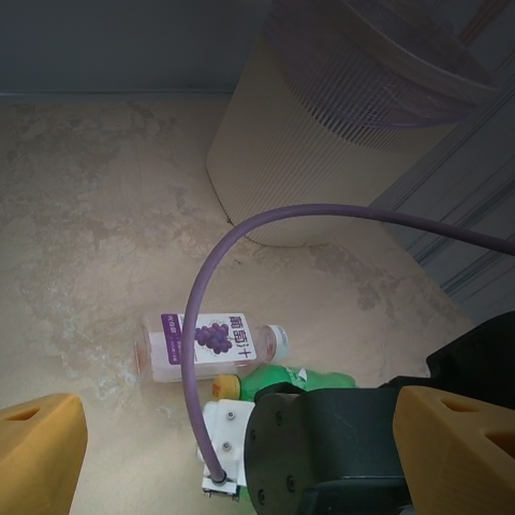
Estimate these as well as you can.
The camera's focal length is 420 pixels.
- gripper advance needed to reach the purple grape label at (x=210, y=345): 25.4 cm
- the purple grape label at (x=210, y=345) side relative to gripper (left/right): left
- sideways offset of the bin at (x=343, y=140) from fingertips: right: 11.3 cm
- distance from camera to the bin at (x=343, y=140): 43.6 cm
